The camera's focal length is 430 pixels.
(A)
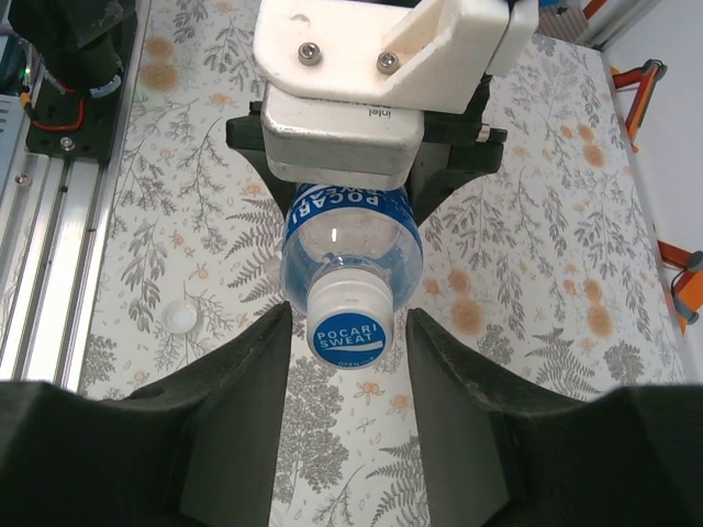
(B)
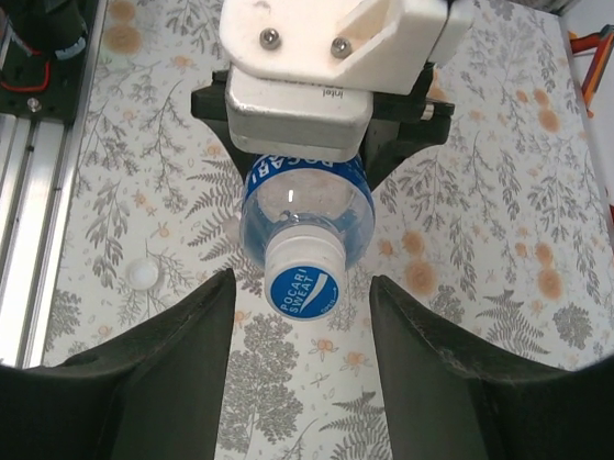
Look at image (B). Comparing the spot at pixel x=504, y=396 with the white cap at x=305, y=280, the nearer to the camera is the spot at pixel x=504, y=396.
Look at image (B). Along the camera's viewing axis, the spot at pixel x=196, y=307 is 4.3 inches out.
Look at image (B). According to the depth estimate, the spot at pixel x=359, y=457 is 16.7 inches from the camera.
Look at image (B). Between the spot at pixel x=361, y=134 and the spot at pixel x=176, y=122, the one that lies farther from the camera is the spot at pixel x=176, y=122.
